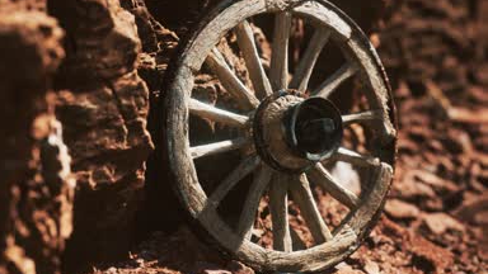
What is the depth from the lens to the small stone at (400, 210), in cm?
543.0
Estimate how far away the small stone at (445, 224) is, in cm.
546.1
